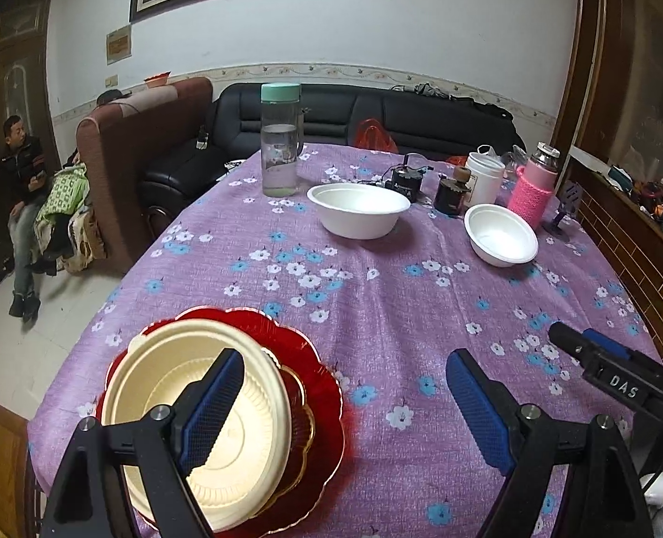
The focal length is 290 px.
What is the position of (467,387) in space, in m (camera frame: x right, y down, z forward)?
(0.049, 0.044, 0.092)

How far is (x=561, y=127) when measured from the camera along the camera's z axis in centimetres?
114.4

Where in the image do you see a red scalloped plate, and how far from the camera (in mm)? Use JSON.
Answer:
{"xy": [320, 407], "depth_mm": 202}

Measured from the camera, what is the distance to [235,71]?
57.88 inches

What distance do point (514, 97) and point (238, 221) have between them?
187.9 centimetres

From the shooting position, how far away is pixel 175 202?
46.64 inches

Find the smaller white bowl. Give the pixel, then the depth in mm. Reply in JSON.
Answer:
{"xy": [501, 233], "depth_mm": 435}

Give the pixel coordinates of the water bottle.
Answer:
(279, 139)

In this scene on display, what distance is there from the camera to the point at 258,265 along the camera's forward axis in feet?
1.216

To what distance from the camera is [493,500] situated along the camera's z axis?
0.517 feet

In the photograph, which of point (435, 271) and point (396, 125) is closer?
point (435, 271)

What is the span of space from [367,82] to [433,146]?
57.3cm

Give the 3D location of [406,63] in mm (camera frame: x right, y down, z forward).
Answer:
(425, -1217, 1350)

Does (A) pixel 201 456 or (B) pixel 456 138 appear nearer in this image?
(A) pixel 201 456

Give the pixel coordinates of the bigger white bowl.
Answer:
(358,209)

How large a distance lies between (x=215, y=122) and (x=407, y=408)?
1716 mm

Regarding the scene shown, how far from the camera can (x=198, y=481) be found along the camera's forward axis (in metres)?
0.143

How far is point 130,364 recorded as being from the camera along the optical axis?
169 mm

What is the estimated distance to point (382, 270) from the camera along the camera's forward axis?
37.8 centimetres

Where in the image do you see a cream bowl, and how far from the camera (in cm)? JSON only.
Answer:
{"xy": [244, 429], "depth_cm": 17.7}

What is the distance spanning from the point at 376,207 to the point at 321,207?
0.124 metres

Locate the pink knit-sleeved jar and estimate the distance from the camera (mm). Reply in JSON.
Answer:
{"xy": [533, 190], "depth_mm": 431}

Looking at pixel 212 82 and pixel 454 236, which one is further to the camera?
pixel 212 82
